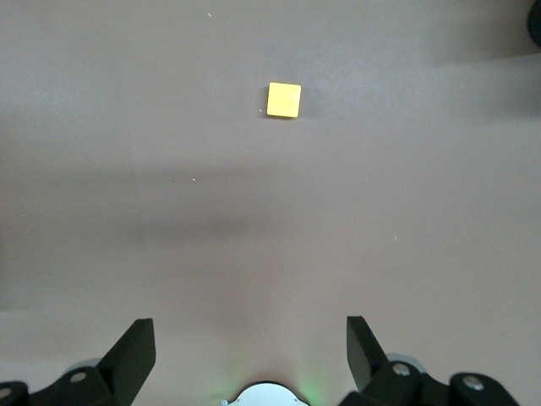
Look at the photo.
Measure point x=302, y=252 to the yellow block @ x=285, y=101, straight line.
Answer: 28.1 cm.
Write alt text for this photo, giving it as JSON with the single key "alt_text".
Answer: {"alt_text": "A small yellow block on a plain grey surface, with black gripper parts along the bottom edge."}
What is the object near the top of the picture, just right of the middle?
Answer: A yellow block
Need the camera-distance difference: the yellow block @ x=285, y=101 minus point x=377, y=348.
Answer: 39.6 cm.
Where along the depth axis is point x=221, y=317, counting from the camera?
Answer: 67.1 cm.
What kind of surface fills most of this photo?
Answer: It is a smooth, plain grey surface with soft shadows and a few tiny specks.
